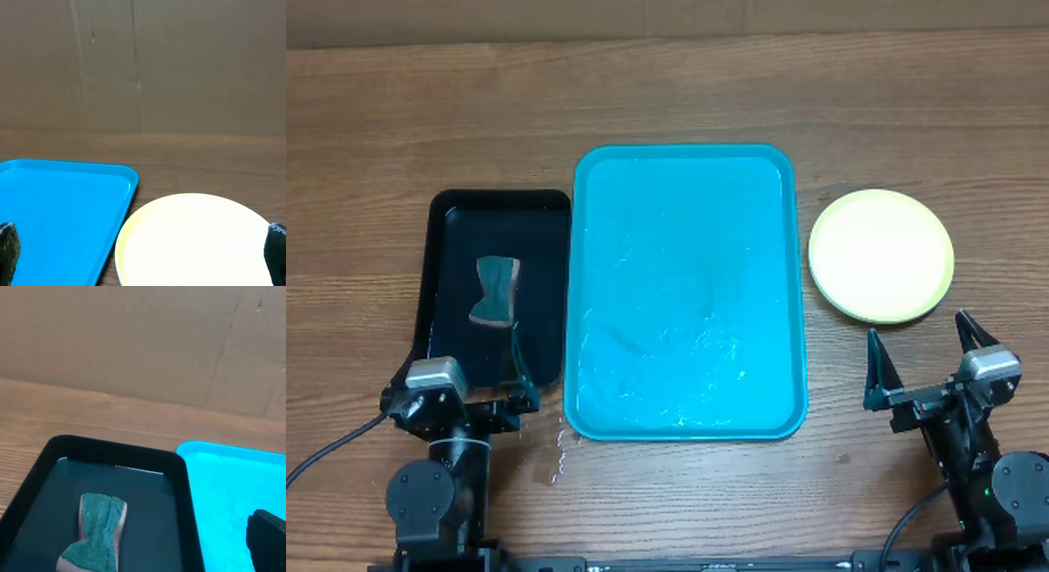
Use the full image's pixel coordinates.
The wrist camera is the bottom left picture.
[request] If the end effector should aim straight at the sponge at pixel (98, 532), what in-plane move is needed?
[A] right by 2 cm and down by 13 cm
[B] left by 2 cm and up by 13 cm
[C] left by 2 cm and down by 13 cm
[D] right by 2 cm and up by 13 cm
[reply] [C] left by 2 cm and down by 13 cm
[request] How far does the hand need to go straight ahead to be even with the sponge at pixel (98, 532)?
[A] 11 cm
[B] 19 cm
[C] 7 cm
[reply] [A] 11 cm
